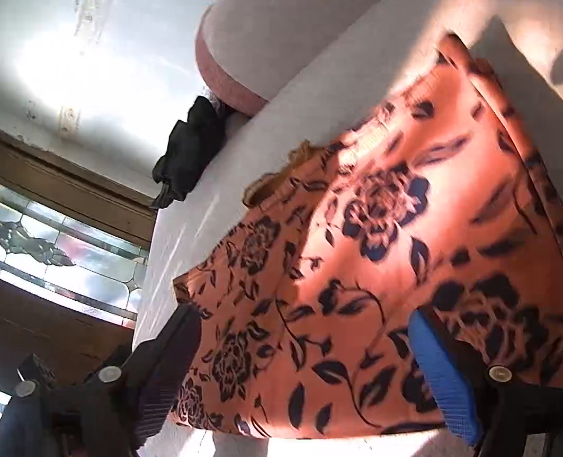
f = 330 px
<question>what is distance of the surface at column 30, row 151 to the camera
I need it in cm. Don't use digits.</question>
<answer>One hundred eight centimetres</answer>
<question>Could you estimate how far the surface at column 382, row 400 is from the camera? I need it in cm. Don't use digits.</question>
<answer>Fifteen centimetres</answer>
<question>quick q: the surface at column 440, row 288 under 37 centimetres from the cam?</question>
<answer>Yes</answer>
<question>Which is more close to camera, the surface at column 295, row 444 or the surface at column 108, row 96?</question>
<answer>The surface at column 295, row 444</answer>
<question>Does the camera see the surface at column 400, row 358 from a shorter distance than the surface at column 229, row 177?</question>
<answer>Yes</answer>
